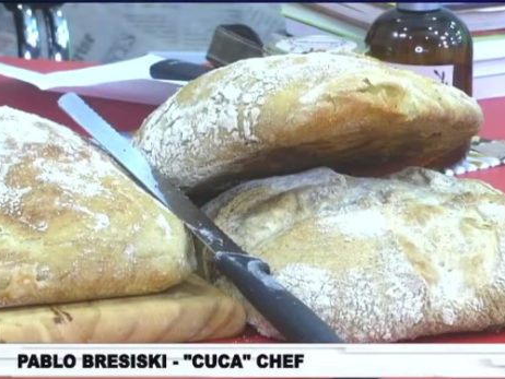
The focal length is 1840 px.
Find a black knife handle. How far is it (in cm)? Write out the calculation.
Location: (273, 299)
Endpoints: (216, 252), (342, 342)
Apparent size = √((342 - 216)² + (342 - 252)²) = 155 px
Actual size ≈ 9.7 cm
Distance from the camera = focal length × actual size / apparent size = 1840 × 9.7 / 155 = 115.1 cm
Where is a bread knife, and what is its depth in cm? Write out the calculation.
Location: (209, 235)
Endpoints: (65, 95), (340, 342)
Apparent size = √((340 - 65)² + (342 - 95)²) = 370 px
Actual size ≈ 24.0 cm
Distance from the camera = focal length × actual size / apparent size = 1840 × 24.0 / 370 = 119.4 cm
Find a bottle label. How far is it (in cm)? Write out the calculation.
Location: (431, 71)
Endpoints: (387, 63), (454, 75)
Apparent size = √((454 - 387)² + (75 - 63)²) = 68 px
Actual size ≈ 5.7 cm
Distance from the camera = focal length × actual size / apparent size = 1840 × 5.7 / 68 = 154.2 cm
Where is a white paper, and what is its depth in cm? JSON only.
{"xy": [86, 79], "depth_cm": 176.5}
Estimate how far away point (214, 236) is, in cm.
121.7
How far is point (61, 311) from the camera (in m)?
1.18
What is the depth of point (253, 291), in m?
1.17
